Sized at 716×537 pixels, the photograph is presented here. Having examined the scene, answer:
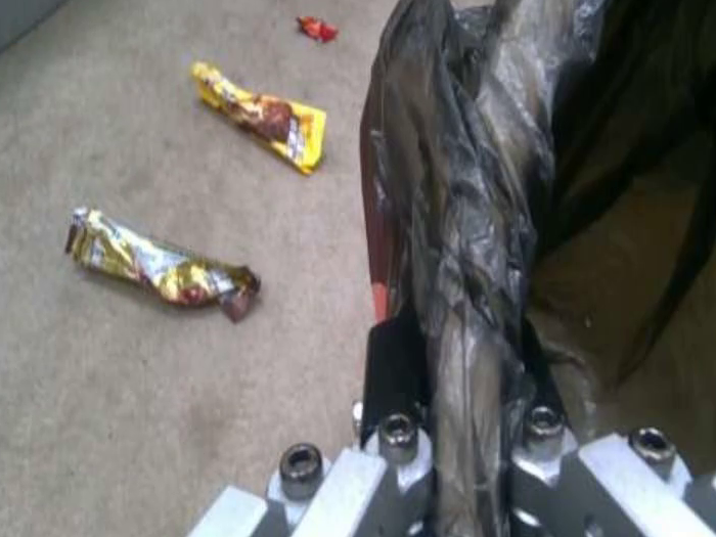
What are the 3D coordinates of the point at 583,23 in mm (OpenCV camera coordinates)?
(61, -50, 134)

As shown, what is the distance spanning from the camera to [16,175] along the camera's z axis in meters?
0.614

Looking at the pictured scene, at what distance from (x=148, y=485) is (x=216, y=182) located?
1.050 ft

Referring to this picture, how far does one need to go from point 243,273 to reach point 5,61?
42.9cm

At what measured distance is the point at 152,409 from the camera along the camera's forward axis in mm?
497

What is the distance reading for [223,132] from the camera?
741 millimetres

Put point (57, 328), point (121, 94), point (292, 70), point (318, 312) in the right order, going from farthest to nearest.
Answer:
point (292, 70) > point (121, 94) > point (318, 312) > point (57, 328)

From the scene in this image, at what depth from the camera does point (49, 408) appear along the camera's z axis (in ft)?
1.557

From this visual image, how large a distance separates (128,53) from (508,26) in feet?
2.559

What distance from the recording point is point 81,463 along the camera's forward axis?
0.455m

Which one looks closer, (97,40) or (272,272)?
(272,272)

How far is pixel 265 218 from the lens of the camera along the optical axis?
2.196 ft

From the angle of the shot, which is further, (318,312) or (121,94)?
(121,94)

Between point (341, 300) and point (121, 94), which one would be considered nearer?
point (341, 300)

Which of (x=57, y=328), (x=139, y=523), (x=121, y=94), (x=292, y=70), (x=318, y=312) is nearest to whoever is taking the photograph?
(x=139, y=523)

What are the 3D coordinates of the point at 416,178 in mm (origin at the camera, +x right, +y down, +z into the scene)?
(16, -18, 133)

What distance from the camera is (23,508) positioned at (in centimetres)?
42.8

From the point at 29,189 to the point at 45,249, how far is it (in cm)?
7.7

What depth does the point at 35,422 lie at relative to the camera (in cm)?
46.5

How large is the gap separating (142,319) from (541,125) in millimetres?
503

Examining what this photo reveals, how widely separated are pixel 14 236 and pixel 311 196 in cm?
33.6

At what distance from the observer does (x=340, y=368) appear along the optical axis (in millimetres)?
561

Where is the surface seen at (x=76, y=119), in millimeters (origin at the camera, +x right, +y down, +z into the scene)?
(-362, -144, 689)
